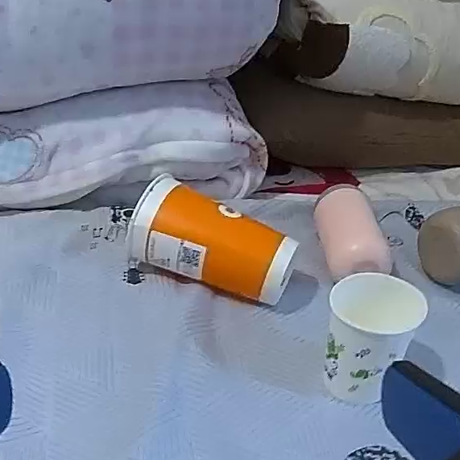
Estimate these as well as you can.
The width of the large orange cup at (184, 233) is seven centimetres.
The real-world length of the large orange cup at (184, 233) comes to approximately fourteen centimetres.
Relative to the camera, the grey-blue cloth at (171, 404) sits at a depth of forty-two centimetres.
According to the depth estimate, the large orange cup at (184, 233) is fifty centimetres from the camera.
